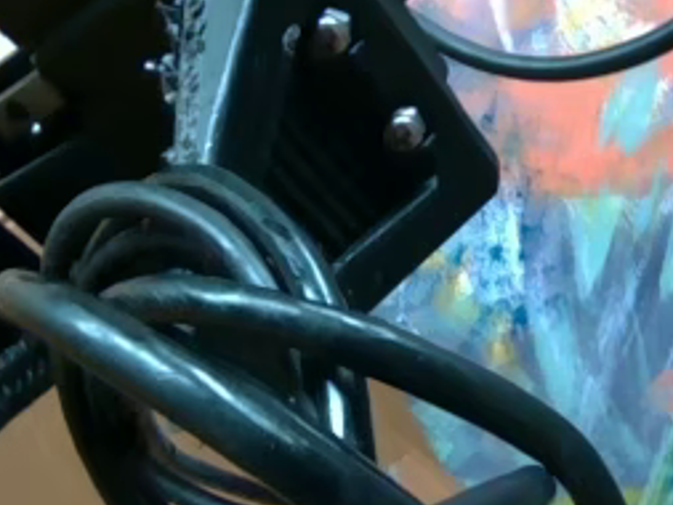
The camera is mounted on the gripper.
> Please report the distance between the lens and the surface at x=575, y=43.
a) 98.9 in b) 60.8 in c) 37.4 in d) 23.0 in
c
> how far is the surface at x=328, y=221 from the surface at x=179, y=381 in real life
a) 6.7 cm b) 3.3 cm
a
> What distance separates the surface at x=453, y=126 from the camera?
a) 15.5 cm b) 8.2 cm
a
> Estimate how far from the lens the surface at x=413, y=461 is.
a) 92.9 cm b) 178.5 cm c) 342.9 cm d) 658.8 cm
a
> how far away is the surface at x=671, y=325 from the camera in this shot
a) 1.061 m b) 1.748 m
a
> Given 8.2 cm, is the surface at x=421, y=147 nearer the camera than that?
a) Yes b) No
b
